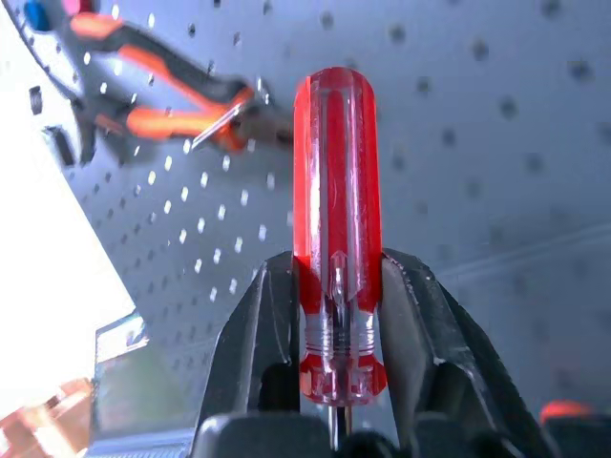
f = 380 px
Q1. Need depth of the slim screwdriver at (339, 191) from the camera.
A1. 0.098 meters

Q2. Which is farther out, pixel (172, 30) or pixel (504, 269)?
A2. Pixel (172, 30)

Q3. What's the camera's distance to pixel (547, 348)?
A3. 0.164 meters

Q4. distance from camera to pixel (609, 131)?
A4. 0.129 meters

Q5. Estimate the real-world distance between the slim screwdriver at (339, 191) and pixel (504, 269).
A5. 0.105 meters

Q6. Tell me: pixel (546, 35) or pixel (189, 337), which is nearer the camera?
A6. Pixel (546, 35)

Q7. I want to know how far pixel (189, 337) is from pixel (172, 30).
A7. 0.205 meters

